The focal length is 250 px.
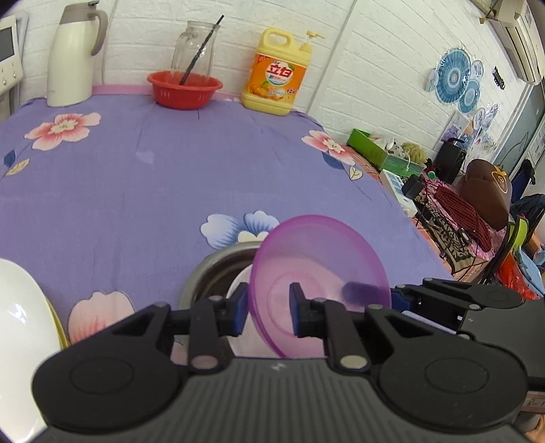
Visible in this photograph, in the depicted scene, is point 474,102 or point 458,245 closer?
point 458,245

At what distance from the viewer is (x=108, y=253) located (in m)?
0.20

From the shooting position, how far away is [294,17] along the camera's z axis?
1.786 feet

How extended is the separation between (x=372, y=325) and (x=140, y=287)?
0.19m

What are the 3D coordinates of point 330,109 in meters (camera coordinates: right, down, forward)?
(0.172, -0.413, 0.825)

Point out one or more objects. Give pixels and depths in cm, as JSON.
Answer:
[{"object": "steel bowl", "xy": [218, 266], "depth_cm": 19.0}]

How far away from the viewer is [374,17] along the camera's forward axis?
0.59 m

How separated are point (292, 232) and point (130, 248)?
162 millimetres

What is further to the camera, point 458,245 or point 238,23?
point 458,245

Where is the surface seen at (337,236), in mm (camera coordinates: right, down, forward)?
(38, 7, 173)

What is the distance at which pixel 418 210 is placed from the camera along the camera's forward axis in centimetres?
71.3

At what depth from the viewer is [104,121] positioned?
0.36m

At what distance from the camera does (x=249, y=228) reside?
0.956 ft

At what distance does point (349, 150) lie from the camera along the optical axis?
88.0 cm

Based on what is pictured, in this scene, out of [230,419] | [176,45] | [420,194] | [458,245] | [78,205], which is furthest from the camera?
[420,194]

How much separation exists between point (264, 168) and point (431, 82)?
38.51 inches

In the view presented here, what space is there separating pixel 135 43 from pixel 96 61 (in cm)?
12.0

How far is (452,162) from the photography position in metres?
1.14
